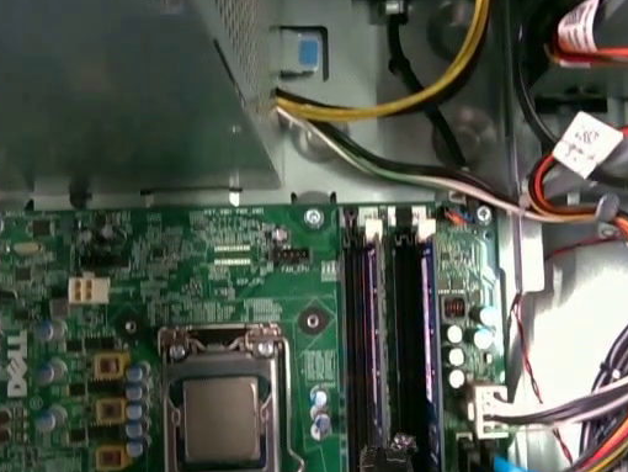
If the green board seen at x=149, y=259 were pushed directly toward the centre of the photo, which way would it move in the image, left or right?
Right.

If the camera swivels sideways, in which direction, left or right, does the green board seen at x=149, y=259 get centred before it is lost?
Left.

